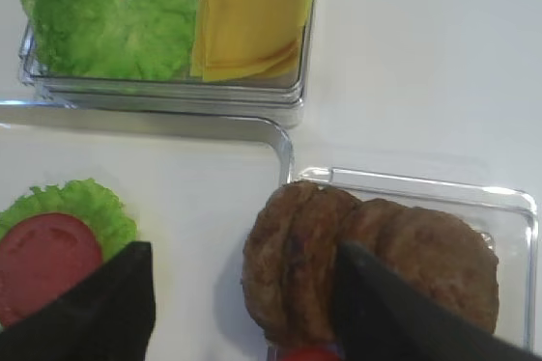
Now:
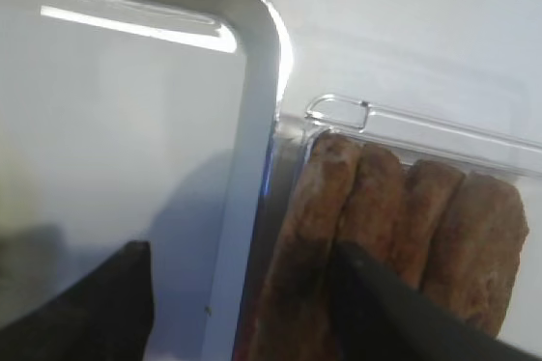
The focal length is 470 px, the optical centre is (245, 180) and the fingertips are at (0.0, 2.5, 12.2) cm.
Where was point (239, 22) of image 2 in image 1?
[273, 143]
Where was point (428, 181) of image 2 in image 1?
[369, 207]
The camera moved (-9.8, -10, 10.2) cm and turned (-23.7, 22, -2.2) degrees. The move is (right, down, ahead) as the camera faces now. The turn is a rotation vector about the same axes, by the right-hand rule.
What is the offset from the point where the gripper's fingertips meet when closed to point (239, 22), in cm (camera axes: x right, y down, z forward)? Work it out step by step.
Same point in image 1: (273, 143)
Lens distortion: small
With the camera's turn undone = (273, 143) rotated by (23.7, -22, 2.2) degrees = (81, -86)
Parallax in x = 81 - 239 = -158 px
Pixels from centre = 81 - 245 = -164 px
Depth = (focal length · move right - pixels from centre · move ahead) / parallax = (470 · (-9.8) - (-164) · 10.2) / (-158) = (-4606 - (-1672.8)) / (-158) = -2933.2 / (-158) = 18.6 cm
Right of the camera = (x - centre x) · depth / focal length = (239 - 245) · 18.6 / 470 = -0.2 cm
Down from the camera = (y - centre y) · depth / focal length = (22 - 180) · 18.6 / 470 = -6.3 cm
From the fingertips = (right, down, depth) - fingertips = (-0.2, -6.3, 18.6) - (0.0, 2.5, 12.2) = (-0.2, -8.8, 6.4) cm
Between the fingers? no
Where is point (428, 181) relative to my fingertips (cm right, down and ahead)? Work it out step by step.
Same point in image 1: (369, 207)
Lens distortion: small
With the camera's turn undone = (369, 207) rotated by (23.7, -22, 2.2) degrees = (188, 6)
Parallax in x = 188 - 428 = -240 px
Pixels from centre = 188 - 245 = -57 px
Depth = (focal length · move right - pixels from centre · move ahead) / parallax = (470 · (-9.8) - (-57) · 10.2) / (-240) = (-4606 - (-581.4)) / (-240) = -4024.6 / (-240) = 16.8 cm
Right of the camera = (x - centre x) · depth / focal length = (428 - 245) · 16.8 / 470 = 6.5 cm
Down from the camera = (y - centre y) · depth / focal length = (181 - 180) · 16.8 / 470 = 0.0 cm
From the fingertips = (right, down, depth) - fingertips = (6.5, 0.0, 16.8) - (0.0, 2.5, 12.2) = (6.5, -2.5, 4.6) cm
Between the fingers? no
